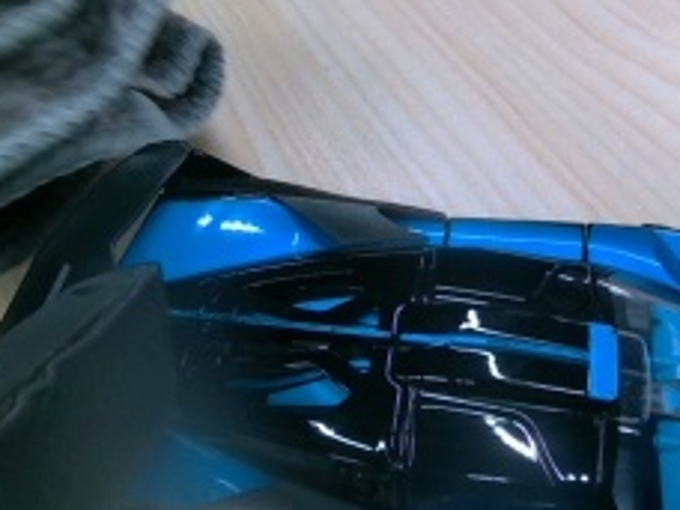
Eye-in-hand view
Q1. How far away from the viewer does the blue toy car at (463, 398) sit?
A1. 8.8 cm

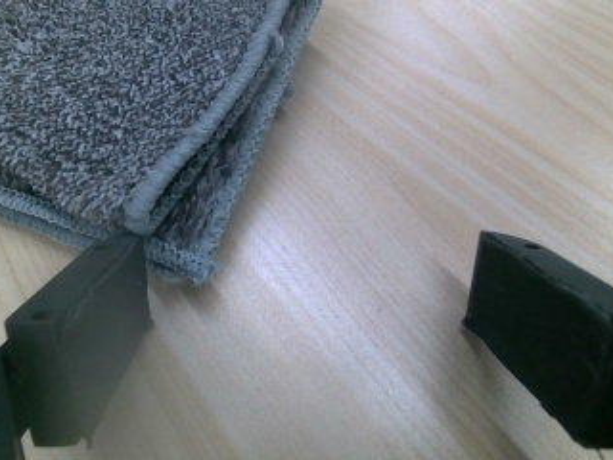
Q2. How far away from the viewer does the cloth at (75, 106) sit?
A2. 10.2 cm

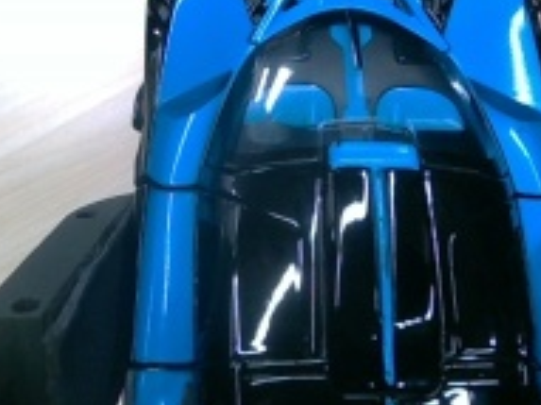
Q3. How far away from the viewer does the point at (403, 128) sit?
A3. 8.3 cm

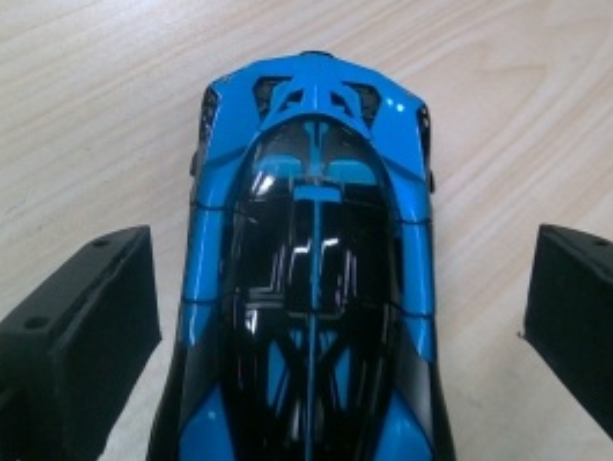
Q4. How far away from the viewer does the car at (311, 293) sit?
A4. 11.4 cm

